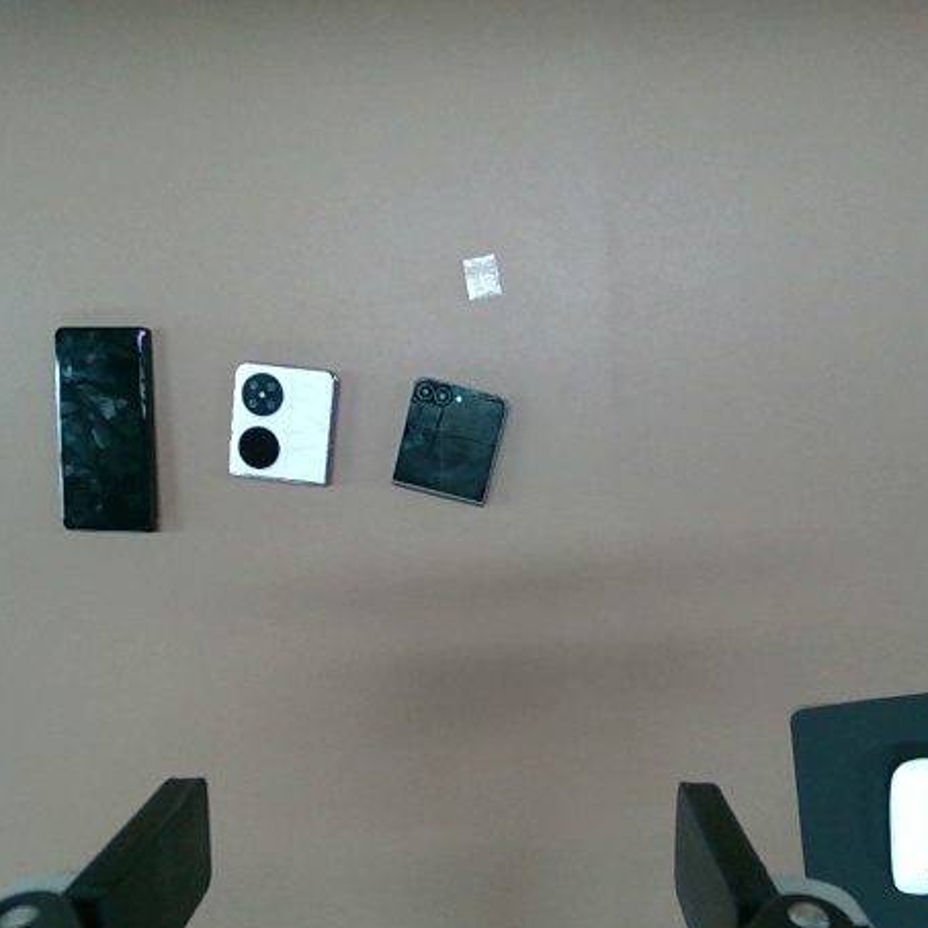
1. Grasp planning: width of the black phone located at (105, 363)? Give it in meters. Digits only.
0.074
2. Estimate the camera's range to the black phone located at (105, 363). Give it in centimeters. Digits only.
59.9
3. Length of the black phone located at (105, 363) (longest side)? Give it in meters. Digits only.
0.154
